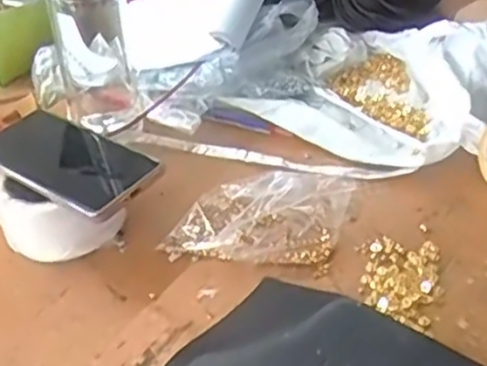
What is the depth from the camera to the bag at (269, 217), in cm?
58.2
